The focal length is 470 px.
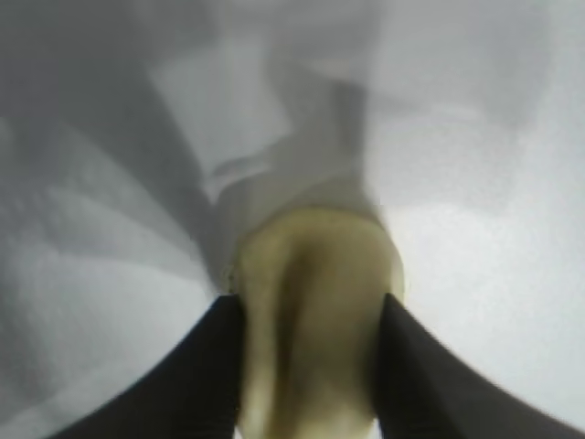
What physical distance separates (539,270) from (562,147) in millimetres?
39

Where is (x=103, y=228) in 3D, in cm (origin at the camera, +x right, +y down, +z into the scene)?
(-5.7, 0.6, 14.0)

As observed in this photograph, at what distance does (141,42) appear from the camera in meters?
0.11

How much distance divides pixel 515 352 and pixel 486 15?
0.11 metres

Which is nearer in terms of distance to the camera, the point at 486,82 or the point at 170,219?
the point at 486,82

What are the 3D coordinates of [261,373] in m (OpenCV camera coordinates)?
(-0.008, 0.039, 0.110)

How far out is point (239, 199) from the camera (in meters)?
0.13

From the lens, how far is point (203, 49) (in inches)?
4.47

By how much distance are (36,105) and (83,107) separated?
0.041 ft

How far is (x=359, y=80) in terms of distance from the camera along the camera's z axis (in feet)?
0.38

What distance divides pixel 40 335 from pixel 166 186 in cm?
7.8

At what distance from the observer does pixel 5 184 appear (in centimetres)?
13.5

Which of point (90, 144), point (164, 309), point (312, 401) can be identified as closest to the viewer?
point (312, 401)

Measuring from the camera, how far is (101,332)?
6.35 inches

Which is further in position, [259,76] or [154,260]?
[154,260]

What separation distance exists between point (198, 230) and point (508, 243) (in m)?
0.09

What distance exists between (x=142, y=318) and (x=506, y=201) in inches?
4.69

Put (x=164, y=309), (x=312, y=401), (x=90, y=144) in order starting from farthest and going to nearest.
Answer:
(x=164, y=309)
(x=90, y=144)
(x=312, y=401)

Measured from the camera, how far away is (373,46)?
0.364 ft

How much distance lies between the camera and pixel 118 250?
14.4cm

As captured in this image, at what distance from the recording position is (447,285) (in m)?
0.14

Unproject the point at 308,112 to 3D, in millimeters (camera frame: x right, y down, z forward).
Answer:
(3, -25, 119)
